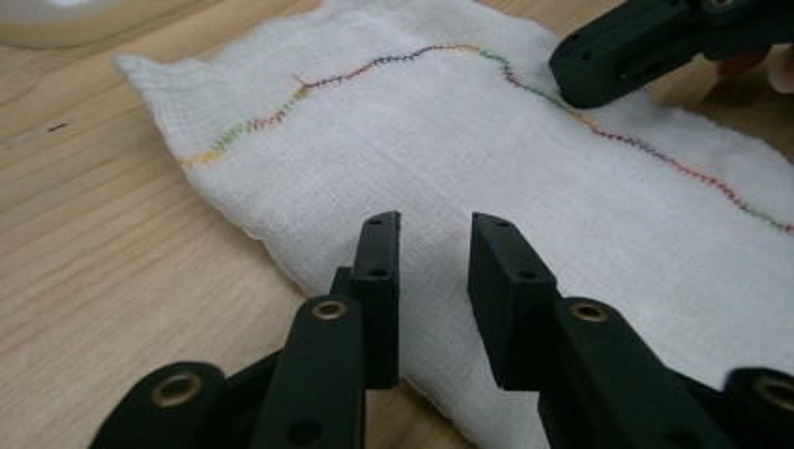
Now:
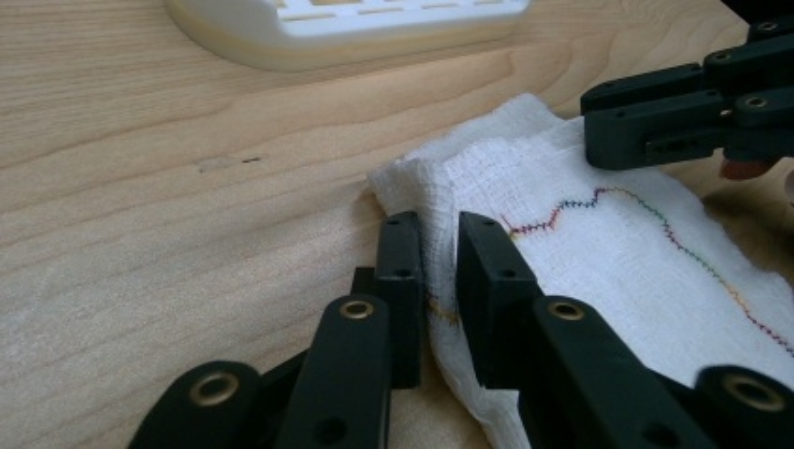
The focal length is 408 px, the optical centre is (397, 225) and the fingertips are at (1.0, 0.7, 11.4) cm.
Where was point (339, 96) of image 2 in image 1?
[145, 50]
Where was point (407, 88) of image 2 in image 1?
[218, 24]
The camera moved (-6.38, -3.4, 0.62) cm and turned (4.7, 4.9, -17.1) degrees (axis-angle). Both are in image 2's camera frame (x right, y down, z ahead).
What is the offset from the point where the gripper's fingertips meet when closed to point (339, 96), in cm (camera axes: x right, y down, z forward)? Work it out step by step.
Same point in image 1: (145, 50)
Lens distortion: small
Without the rotation = (145, 50) rotated by (-4.7, -4.9, 17.1) degrees = (166, 9)
Disparity in x = 166 - 339 = -173 px
Pixels from centre = 166 - 397 = -231 px
Depth = (focal length * move right - pixels from centre * move ahead) / disparity = (408 * (-6.38) - (-231) * 0.62) / (-173) = (-2603.04 - (-143.22)) / (-173) = -2459.82 / (-173) = 14.2 cm
Right of the camera = (x - centre x) * depth / focal length = (339 - 397) * 14.2 / 408 = -2.0 cm
Down from the camera = (y - centre y) * depth / focal length = (96 - 225) * 14.2 / 408 = -4.5 cm
Offset = (right, down, depth) - fingertips = (-2.0, -4.5, 14.2) - (1.0, 0.7, 11.4) = (-3.0, -5.2, 2.8) cm
Between the fingers? no
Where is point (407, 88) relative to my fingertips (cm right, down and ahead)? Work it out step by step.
Same point in image 1: (218, 24)
Lens distortion: small
Without the rotation = (218, 24) rotated by (-4.7, -4.9, 17.1) degrees = (247, 10)
Disparity in x = 247 - 407 = -160 px
Pixels from centre = 247 - 397 = -150 px
Depth = (focal length * move right - pixels from centre * move ahead) / disparity = (408 * (-6.38) - (-150) * 0.62) / (-160) = (-2603.04 - (-93)) / (-160) = -2510.04 / (-160) = 15.7 cm
Right of the camera = (x - centre x) * depth / focal length = (407 - 397) * 15.7 / 408 = 0.4 cm
Down from the camera = (y - centre y) * depth / focal length = (88 - 225) * 15.7 / 408 = -5.3 cm
Offset = (right, down, depth) - fingertips = (0.4, -5.3, 15.7) - (1.0, 0.7, 11.4) = (-0.6, -6.0, 4.3) cm
Between the fingers? no
